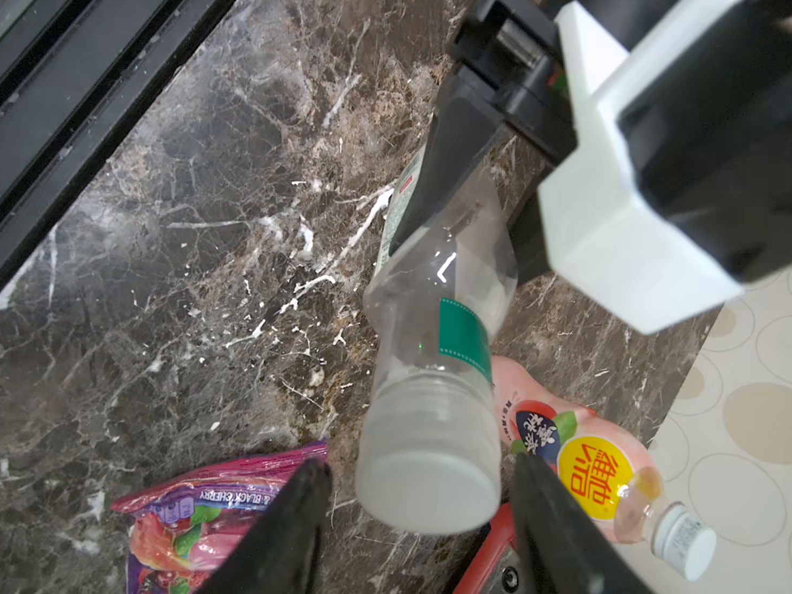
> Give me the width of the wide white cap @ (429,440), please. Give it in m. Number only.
0.038
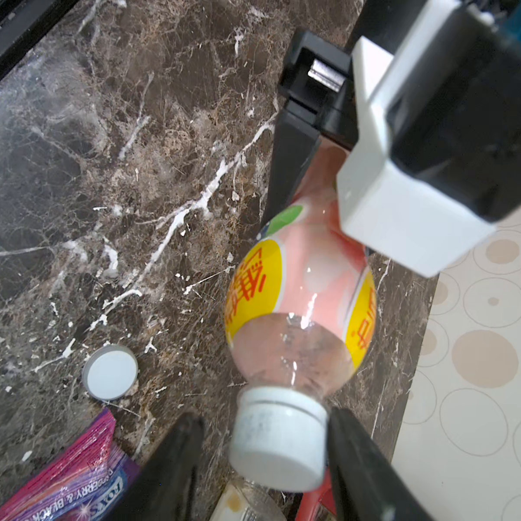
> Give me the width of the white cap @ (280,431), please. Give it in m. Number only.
0.028
